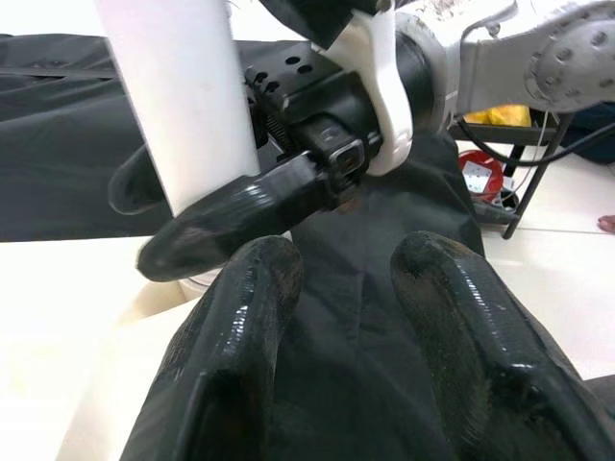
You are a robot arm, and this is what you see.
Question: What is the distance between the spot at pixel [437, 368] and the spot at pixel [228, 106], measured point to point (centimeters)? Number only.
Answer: 9.6

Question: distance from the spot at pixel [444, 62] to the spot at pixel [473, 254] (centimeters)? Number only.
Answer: 11.1

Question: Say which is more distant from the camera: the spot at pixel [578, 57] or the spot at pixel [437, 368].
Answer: spot at pixel [578, 57]

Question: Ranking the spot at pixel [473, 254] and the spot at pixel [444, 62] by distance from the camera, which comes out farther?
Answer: spot at pixel [444, 62]

